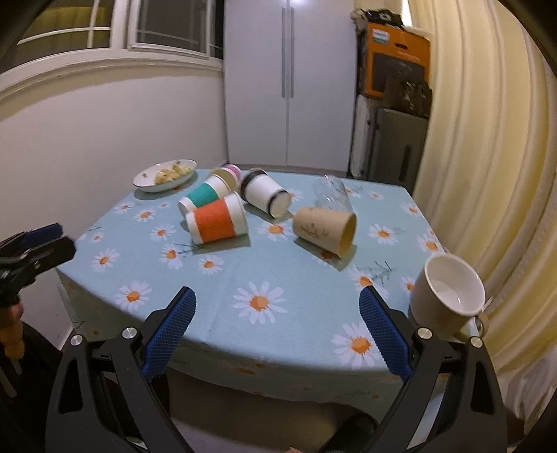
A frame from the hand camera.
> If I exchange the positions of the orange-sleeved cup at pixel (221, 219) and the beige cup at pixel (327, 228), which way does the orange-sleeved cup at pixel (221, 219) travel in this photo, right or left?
right
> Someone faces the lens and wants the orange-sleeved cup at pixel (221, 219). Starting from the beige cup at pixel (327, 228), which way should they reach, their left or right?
right
